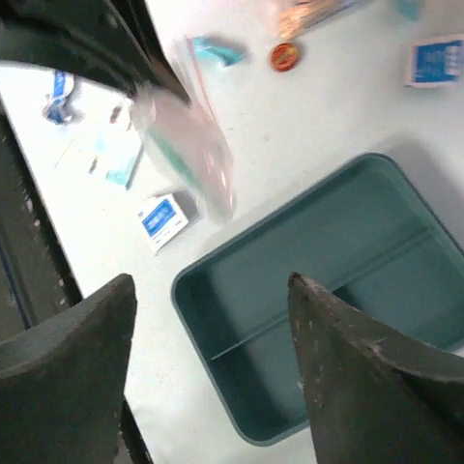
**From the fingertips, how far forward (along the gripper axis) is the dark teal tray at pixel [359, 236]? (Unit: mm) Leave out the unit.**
134

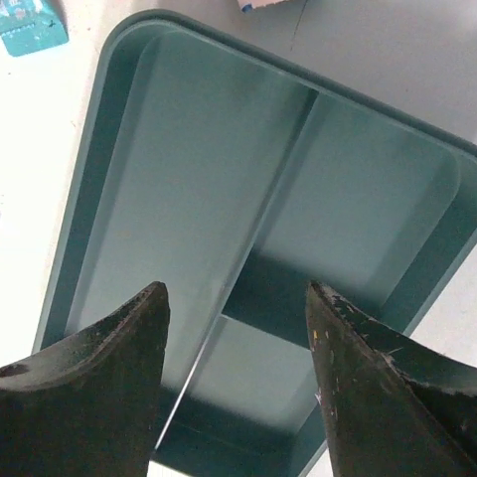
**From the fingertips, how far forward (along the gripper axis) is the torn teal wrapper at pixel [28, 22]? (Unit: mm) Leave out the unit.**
95

